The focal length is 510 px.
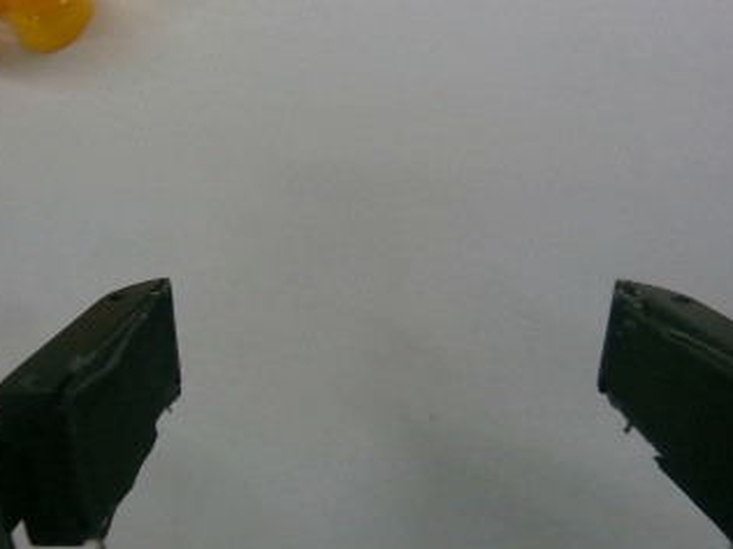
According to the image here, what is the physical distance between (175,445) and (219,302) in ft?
0.153

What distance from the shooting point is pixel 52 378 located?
0.202ft

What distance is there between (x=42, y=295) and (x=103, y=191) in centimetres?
4.6

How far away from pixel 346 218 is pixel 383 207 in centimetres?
1.5

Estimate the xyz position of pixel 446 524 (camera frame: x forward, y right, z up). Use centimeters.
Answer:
(13.4, 2.1, -6.6)

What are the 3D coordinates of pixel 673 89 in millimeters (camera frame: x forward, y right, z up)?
(231, 138, 83)

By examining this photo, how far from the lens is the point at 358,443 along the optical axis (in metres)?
0.143

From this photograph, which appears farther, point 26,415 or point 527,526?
point 527,526

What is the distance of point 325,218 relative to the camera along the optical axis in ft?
0.602

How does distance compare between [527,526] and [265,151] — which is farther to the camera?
[265,151]

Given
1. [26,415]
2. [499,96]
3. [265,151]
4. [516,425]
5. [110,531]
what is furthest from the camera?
[499,96]

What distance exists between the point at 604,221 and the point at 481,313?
0.063 meters

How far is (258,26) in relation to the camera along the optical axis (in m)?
0.244

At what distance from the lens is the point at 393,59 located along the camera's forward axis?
233mm

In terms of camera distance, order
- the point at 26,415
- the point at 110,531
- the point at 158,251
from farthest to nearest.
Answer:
the point at 158,251 → the point at 110,531 → the point at 26,415

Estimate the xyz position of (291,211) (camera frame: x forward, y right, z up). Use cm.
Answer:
(18.4, -2.8, 2.3)

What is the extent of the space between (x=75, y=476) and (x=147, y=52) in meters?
0.225

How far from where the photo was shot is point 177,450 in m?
0.139

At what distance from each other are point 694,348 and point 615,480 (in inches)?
3.37

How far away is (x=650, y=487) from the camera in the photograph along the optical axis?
0.464 feet

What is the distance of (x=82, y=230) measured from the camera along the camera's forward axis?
0.581 feet

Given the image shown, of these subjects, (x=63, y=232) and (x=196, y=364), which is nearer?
(x=196, y=364)

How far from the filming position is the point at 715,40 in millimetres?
252
